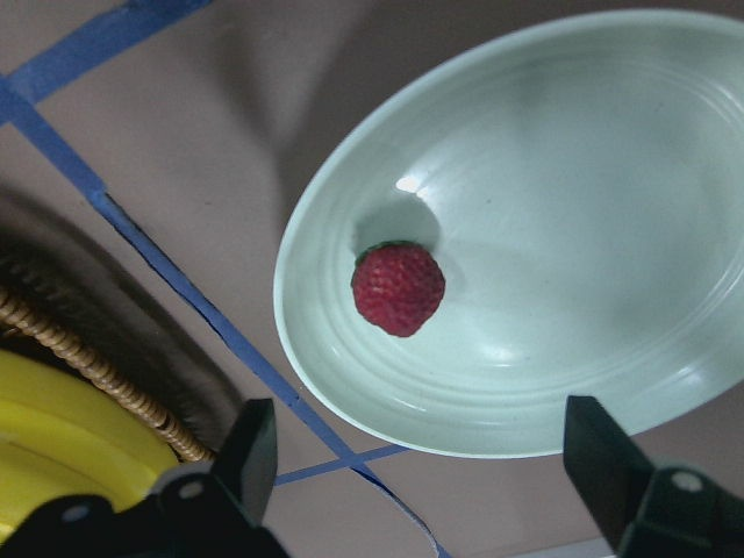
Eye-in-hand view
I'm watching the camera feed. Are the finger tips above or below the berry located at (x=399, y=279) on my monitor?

below

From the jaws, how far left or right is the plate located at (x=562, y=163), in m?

0.047 metres to the right

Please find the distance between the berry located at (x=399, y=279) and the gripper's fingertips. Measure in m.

approx. 0.043 metres

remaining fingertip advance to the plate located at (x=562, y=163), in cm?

approx. 3.5 centimetres

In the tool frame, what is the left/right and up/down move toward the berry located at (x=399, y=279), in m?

0.006 metres to the left, then 0.033 metres up

